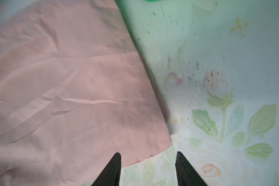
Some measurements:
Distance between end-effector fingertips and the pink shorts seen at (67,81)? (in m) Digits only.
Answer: 0.172
